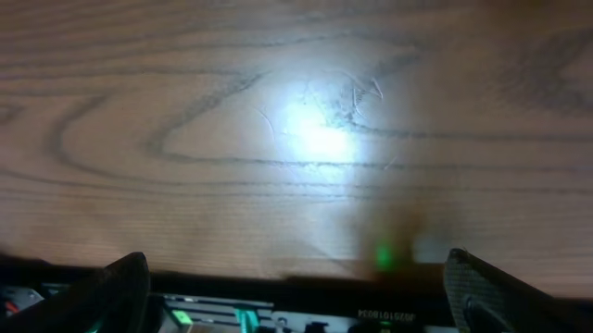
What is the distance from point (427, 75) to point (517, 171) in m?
0.081

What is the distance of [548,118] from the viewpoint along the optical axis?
15.3 centimetres

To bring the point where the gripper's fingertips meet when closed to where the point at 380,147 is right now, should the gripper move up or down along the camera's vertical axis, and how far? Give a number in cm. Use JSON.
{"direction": "up", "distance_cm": 4.6}

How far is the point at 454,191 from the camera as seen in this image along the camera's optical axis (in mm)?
188

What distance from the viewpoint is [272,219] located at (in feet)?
0.776

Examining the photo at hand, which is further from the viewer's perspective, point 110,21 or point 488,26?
point 110,21

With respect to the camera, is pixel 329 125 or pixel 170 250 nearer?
pixel 329 125

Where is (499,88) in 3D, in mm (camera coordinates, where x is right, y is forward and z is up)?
(103, 149, 39)

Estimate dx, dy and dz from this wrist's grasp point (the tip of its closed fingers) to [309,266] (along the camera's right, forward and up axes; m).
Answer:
(0.014, 0.166, -0.054)

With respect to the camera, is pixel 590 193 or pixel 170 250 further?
pixel 170 250

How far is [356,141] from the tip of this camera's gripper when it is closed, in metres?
0.107

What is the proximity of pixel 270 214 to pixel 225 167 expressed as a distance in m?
0.050

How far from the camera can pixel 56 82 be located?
0.665 feet

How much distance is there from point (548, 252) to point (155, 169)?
0.285 metres

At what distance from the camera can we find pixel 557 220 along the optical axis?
18.5 cm

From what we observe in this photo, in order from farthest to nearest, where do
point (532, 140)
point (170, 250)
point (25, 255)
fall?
point (25, 255) > point (170, 250) > point (532, 140)

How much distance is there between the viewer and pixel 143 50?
0.578ft

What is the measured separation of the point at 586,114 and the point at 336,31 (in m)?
0.130

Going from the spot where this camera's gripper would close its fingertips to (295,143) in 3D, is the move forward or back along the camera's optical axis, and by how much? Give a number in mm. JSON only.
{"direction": "forward", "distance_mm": 98}

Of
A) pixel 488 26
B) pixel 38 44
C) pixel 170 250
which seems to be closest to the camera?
pixel 488 26

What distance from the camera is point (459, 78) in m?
0.150

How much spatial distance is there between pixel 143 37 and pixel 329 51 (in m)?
0.107

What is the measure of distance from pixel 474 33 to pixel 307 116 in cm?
9.2

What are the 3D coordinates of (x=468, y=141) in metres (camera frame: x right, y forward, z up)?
(0.098, 0.168, 0.014)

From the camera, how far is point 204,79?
179 millimetres

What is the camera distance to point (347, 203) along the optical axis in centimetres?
21.1

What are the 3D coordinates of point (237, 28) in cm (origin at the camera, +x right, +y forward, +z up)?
(-3.0, 15.8, 7.2)
